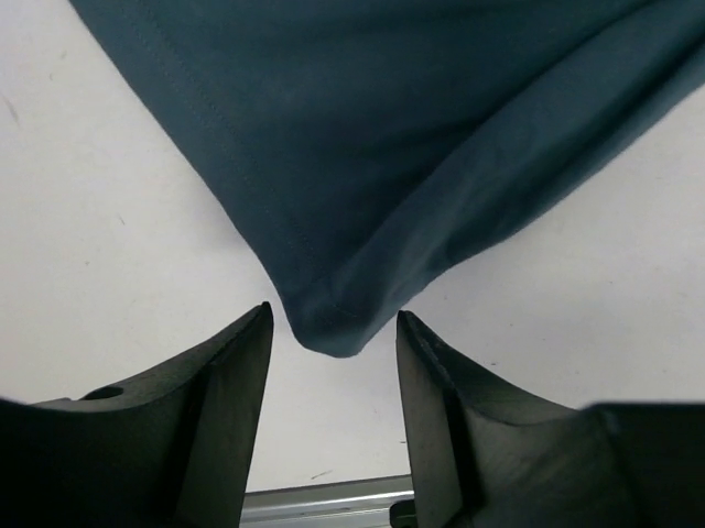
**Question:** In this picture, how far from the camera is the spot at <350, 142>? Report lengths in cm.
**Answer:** 14.8 cm

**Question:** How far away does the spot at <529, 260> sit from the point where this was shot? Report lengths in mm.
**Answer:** 175 mm

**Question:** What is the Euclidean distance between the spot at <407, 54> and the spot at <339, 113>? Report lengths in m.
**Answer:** 0.028 m

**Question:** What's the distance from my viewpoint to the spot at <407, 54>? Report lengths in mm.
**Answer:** 131 mm

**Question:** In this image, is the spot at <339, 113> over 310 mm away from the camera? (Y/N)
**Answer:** N

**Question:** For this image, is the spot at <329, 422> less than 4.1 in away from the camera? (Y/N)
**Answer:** N

